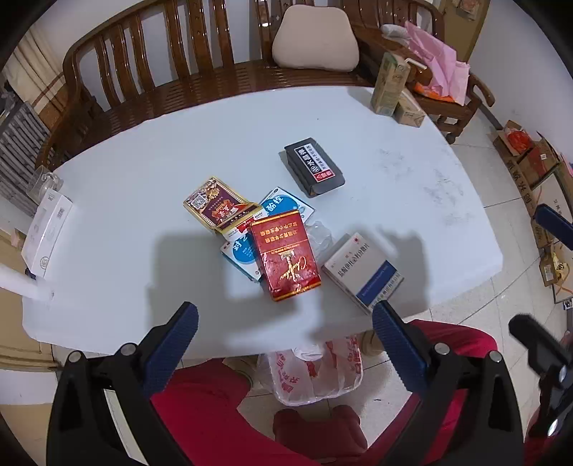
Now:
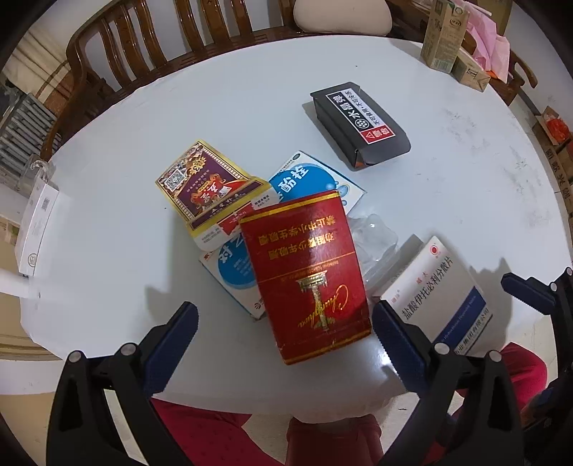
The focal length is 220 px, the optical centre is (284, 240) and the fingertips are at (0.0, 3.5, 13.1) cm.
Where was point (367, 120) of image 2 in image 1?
[318, 167]
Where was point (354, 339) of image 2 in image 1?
[311, 287]
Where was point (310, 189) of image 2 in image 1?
[284, 209]
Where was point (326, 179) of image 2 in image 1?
[292, 203]
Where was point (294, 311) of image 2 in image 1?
[278, 271]
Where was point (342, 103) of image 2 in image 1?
[304, 155]
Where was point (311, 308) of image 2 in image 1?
[287, 269]
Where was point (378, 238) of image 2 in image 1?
[320, 233]
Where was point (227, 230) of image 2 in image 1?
[241, 231]
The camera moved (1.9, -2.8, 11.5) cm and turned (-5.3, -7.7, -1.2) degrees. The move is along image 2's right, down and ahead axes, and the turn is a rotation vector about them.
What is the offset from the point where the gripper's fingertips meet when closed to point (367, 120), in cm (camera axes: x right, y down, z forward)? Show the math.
Same point in image 1: (318, 167)
Lens distortion: too large to triangulate
Estimated depth ≈ 15.1 cm
Right of the camera ≈ 6.7 cm
Down from the camera ≈ -9.8 cm
Offset = (right, down, depth) − fingertips = (6.7, -9.8, 15.1) − (0.0, 3.5, 13.1) = (6.7, -13.3, 2.0) cm
Would the fingertips close on that exact spot? no
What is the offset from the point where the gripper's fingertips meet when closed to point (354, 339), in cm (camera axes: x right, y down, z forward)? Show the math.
Same point in image 1: (311, 287)
Lens distortion: too large to triangulate
Estimated depth ≈ 11.3 cm
Right of the camera ≈ 4.0 cm
Down from the camera ≈ 5.7 cm
Offset = (right, down, depth) − fingertips = (4.0, 5.7, 11.3) − (0.0, 3.5, 13.1) = (4.0, 2.2, -1.8) cm
Would the fingertips close on that exact spot? maybe
